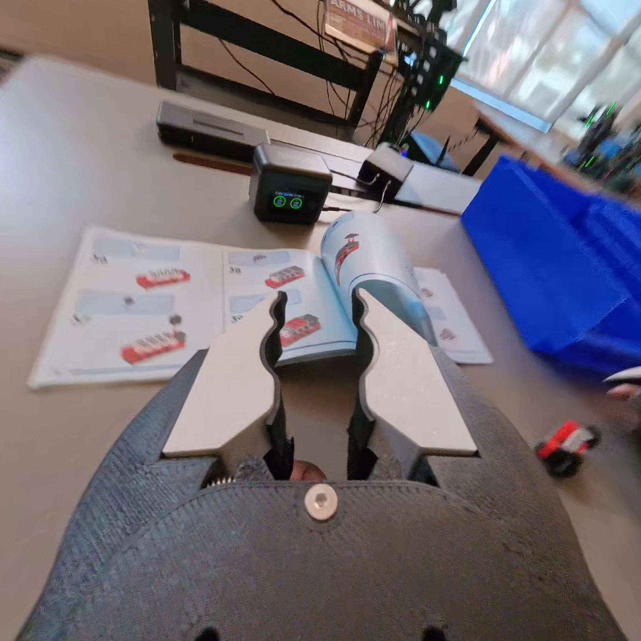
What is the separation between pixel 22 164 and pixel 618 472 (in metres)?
0.609

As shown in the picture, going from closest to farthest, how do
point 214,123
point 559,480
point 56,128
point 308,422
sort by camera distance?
point 308,422 → point 559,480 → point 56,128 → point 214,123

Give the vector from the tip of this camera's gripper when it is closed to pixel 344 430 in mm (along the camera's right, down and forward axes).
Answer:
(17, 94, 38)

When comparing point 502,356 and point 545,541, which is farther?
point 502,356

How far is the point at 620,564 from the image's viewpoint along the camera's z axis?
209 mm

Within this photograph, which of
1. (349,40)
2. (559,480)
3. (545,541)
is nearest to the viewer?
(545,541)

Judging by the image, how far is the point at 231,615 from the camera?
0.126 ft

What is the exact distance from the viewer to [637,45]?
2508 millimetres

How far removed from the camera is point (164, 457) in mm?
62

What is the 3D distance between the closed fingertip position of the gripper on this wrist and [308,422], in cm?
9.3

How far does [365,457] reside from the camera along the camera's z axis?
0.179 meters

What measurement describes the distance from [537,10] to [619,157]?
5.208ft

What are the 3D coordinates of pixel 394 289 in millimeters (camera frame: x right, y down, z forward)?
(45, -19, 165)

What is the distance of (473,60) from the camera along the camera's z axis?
7.563ft

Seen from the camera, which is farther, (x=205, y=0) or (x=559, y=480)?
(x=205, y=0)

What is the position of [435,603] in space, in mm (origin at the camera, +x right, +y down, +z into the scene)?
(17, 41, 39)

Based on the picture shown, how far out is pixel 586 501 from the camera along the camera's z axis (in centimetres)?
23.1

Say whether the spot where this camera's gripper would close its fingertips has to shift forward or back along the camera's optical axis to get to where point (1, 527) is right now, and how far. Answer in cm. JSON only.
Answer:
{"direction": "back", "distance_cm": 3.8}

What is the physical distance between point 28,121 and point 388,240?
353mm

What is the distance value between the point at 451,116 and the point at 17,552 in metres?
3.441

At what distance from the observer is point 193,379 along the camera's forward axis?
0.267 ft

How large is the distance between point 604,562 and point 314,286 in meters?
0.308

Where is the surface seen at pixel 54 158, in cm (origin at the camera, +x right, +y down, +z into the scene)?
(-23.6, -14.4, 23.9)

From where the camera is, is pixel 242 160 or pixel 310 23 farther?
pixel 310 23

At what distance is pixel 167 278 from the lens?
0.208 m

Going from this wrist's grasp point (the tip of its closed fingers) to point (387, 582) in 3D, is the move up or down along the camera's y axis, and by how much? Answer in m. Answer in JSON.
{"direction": "down", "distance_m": 0.056}

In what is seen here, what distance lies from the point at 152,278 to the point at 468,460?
0.224m
